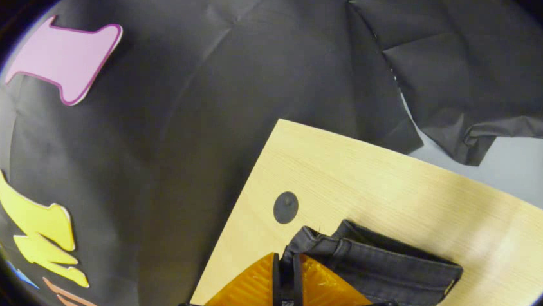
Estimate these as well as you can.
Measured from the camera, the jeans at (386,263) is 12 cm away.
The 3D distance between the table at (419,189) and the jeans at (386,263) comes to 9 cm.
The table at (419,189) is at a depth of 16 cm.
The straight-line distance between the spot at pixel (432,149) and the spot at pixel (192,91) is 93 cm.
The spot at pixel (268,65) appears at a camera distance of 36 cm.
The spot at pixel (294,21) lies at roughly 33 cm from the camera.
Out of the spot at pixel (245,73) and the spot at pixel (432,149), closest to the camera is the spot at pixel (245,73).
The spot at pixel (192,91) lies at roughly 31 cm from the camera.
